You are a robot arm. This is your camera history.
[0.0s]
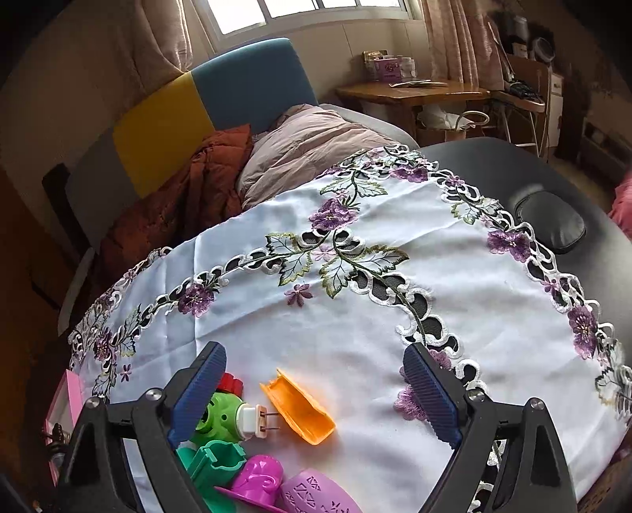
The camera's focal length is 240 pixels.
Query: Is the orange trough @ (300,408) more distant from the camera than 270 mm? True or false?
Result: false
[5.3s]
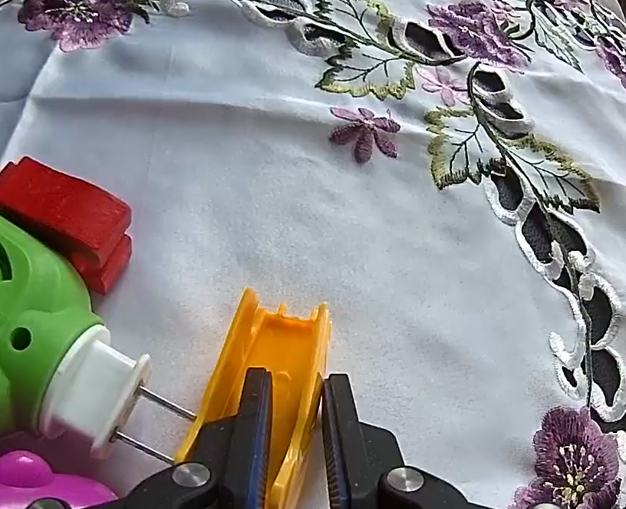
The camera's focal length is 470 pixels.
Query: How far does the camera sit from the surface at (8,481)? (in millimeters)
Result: around 76 mm
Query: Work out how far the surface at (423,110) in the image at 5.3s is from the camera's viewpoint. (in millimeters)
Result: around 191 mm
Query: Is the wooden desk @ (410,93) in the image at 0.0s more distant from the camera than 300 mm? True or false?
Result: true
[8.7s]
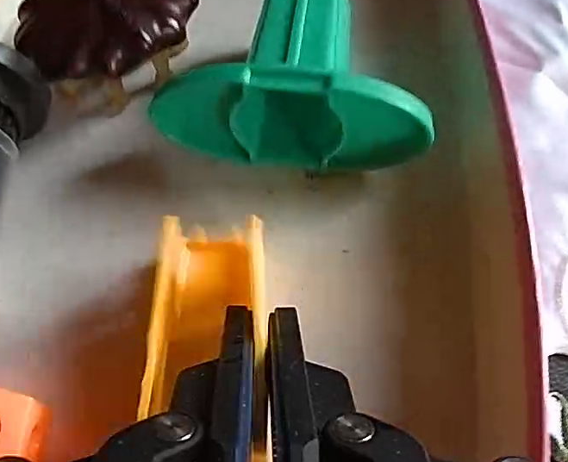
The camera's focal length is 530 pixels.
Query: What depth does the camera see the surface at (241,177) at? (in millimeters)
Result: around 155 mm
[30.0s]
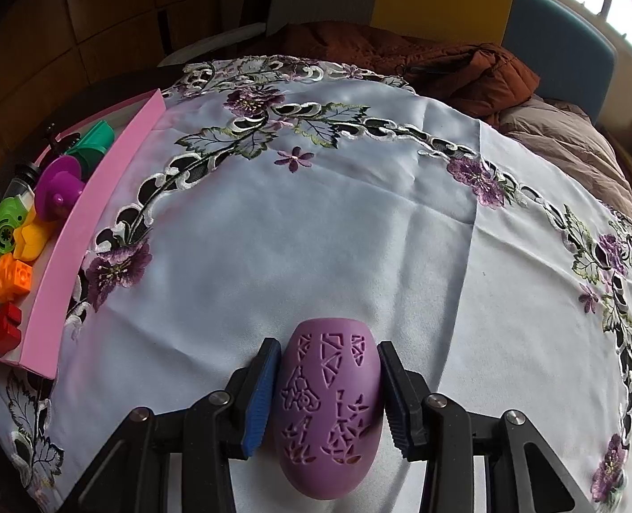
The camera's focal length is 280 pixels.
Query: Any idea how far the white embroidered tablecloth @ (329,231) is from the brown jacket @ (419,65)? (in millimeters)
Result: around 493 mm
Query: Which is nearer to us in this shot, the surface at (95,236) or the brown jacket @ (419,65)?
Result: the surface at (95,236)
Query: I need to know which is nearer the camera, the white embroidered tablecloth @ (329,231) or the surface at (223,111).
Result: the white embroidered tablecloth @ (329,231)
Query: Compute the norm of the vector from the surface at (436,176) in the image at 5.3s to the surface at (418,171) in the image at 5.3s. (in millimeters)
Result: around 8 mm
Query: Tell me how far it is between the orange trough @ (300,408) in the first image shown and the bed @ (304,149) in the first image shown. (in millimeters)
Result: around 477 mm
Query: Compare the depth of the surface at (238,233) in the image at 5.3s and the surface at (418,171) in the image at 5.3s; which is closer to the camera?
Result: the surface at (238,233) in the image at 5.3s
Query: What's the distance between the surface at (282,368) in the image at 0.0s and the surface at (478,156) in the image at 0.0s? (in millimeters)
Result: around 463 mm
